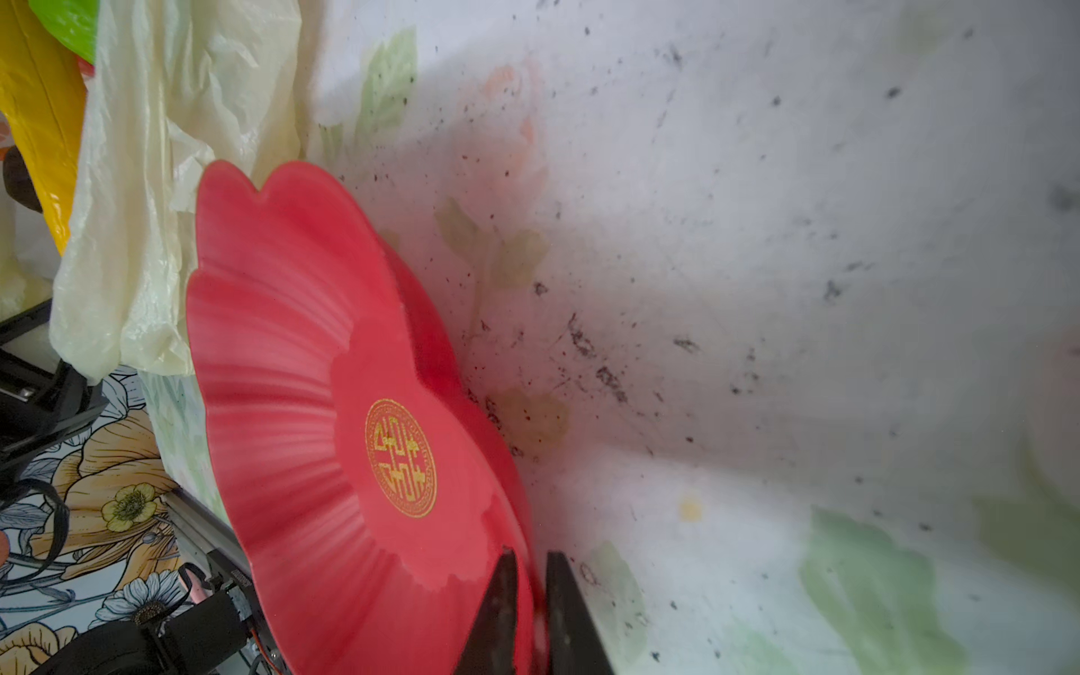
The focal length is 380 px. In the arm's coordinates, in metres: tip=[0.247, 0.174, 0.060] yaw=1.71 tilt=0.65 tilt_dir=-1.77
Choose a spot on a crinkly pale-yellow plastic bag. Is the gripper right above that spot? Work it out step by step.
Crinkly pale-yellow plastic bag: pixel (189, 102)
Spot straight below the gripper: (606, 478)
Error right in the picture ≈ -0.205 m
Error up in the picture ≈ 0.138 m
Picture right, in the arm's axes = (cos(yaw), sin(yaw)) = (cos(1.71), sin(1.71)) = (-0.139, 0.990)
Picture up, in the arm's axes = (-sin(yaw), cos(yaw)) = (-0.990, -0.139)
Move = error right * picture right + error up * picture up = -0.205 * (-0.139, 0.990) + 0.138 * (-0.990, -0.139) = (-0.108, -0.222) m
New position = tip + move = (0.247, 0.174) + (-0.108, -0.222) = (0.139, -0.048) m
Length of the move = sqrt((-0.108)^2 + (-0.222)^2) = 0.247 m
Lined up (within 0.02 m)? 0.247 >= 0.02, so no
